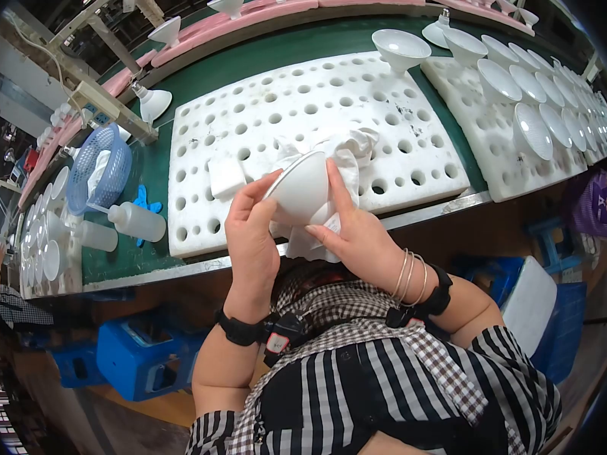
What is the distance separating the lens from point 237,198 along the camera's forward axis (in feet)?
0.848

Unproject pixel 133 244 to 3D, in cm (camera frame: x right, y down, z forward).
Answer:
(-39.4, 3.9, 43.5)

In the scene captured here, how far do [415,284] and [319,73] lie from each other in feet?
1.436

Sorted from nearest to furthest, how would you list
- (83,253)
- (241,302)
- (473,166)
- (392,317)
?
(241,302), (392,317), (473,166), (83,253)

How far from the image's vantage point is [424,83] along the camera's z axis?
0.413 m

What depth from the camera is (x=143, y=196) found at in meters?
0.452

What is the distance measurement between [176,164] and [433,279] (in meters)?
0.490

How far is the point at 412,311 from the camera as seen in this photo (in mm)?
273

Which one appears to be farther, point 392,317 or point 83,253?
point 83,253

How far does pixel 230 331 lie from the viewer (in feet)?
0.837

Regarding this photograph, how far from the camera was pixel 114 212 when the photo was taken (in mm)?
309

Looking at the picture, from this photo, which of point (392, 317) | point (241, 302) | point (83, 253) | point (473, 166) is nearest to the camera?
point (241, 302)

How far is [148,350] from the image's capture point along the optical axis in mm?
649

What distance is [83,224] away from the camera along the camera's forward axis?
1.160 feet

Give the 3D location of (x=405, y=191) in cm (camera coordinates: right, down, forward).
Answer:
(16.3, -5.6, 34.0)

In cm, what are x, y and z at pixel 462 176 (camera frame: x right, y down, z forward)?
(27.4, -8.5, 32.5)

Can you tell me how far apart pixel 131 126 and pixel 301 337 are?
60.2 cm

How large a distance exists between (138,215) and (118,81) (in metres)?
0.587

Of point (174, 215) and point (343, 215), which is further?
point (174, 215)

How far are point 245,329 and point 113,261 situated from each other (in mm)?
448

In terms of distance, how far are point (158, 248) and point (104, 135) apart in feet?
1.470

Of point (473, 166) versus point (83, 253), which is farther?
point (83, 253)

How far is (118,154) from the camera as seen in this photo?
0.421 metres
